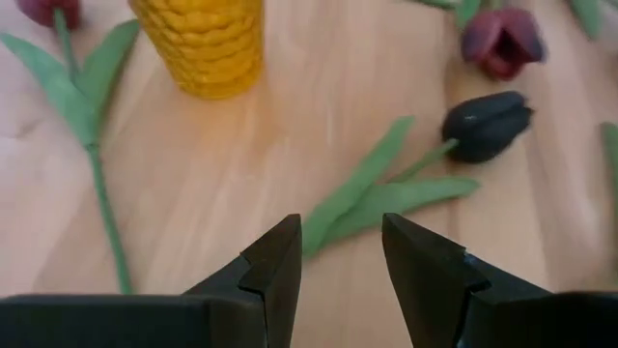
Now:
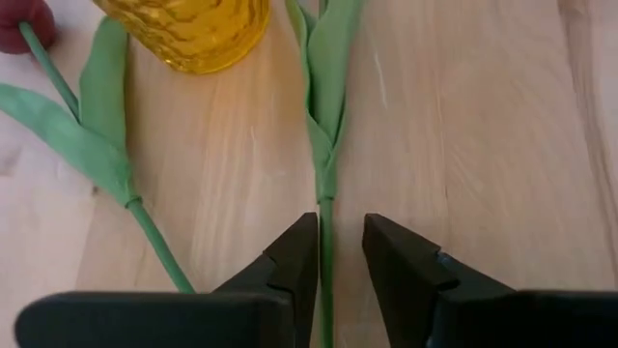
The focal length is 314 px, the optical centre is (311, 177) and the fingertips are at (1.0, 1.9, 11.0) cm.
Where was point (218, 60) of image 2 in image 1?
[219, 91]
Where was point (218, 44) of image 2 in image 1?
[222, 81]
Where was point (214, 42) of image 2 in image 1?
[221, 78]
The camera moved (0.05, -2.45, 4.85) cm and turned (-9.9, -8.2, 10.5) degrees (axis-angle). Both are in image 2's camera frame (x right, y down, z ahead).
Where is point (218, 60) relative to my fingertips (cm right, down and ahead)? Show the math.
Same point in image 1: (219, 91)
Lens distortion: small
Corrected for the turn = (219, 91) rotated by (9.9, 8.2, -10.5) degrees = (243, 49)
Disparity in x = 243 - 218 = 25 px
Pixels from centre = 243 - 311 = -68 px
Depth = (focal length * move right - pixels from centre * move ahead) / disparity = (314 * 0.05 - (-68) * 4.85) / 25 = (15.7 - (-329.8)) / 25 = 345.5 / 25 = 13.8 cm
Right of the camera = (x - centre x) * depth / focal length = (218 - 311) * 13.8 / 314 = -4.1 cm
Down from the camera = (y - centre y) * depth / focal length = (60 - 177) * 13.8 / 314 = -5.1 cm
Offset = (right, down, depth) - fingertips = (-4.1, -5.1, 13.8) - (1.0, 1.9, 11.0) = (-5.1, -7.0, 2.8) cm
Would the fingertips close on that exact spot? no
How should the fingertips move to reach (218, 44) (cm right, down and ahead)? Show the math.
Same point in image 1: (222, 81)
Lens distortion: small
Corrected for the turn = (222, 81) rotated by (9.9, 8.2, -10.5) degrees = (243, 37)
Disparity in x = 243 - 218 = 25 px
Pixels from centre = 243 - 311 = -68 px
Depth = (focal length * move right - pixels from centre * move ahead) / disparity = (314 * 0.05 - (-68) * 4.85) / 25 = (15.7 - (-329.8)) / 25 = 345.5 / 25 = 13.8 cm
Right of the camera = (x - centre x) * depth / focal length = (218 - 311) * 13.8 / 314 = -4.1 cm
Down from the camera = (y - centre y) * depth / focal length = (44 - 177) * 13.8 / 314 = -5.8 cm
Offset = (right, down, depth) - fingertips = (-4.1, -5.8, 13.8) - (1.0, 1.9, 11.0) = (-5.1, -7.7, 2.8) cm
Would the fingertips close on that exact spot? no
